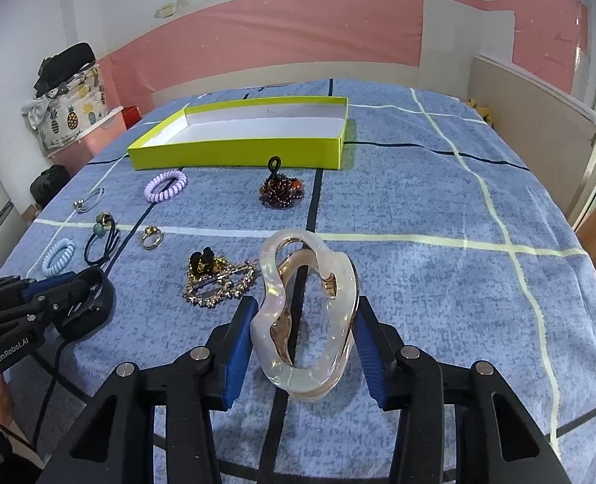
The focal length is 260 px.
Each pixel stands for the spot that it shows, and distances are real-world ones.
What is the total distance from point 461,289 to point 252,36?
1549 millimetres

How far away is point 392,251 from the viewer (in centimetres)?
16.9

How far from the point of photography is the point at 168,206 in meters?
0.227

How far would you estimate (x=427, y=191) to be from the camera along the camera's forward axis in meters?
0.212

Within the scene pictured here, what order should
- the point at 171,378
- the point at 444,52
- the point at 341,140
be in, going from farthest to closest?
the point at 444,52, the point at 341,140, the point at 171,378

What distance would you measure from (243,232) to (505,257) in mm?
208

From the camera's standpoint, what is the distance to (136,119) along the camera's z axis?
136.5cm

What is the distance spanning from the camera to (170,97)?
1.422 m

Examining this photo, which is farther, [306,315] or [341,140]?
[341,140]

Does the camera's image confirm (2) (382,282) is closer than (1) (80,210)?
Yes

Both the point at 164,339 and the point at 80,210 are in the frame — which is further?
the point at 80,210

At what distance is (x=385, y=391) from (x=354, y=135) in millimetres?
299

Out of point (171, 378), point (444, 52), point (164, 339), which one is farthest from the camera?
point (444, 52)

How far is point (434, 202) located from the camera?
202mm

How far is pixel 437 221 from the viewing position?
0.187 m

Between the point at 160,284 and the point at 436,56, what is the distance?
152.1 centimetres

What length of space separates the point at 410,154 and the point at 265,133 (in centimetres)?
18.5

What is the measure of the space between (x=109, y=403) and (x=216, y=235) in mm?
155

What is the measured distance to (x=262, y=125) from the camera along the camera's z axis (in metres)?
0.342

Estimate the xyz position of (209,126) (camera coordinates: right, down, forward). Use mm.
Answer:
(-140, -182, 365)

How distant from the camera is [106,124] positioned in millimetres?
1067

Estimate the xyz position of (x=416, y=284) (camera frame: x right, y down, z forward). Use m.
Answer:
(0.074, 0.027, 0.150)

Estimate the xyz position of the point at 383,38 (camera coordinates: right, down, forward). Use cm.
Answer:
(43.8, -105.0, 97.7)
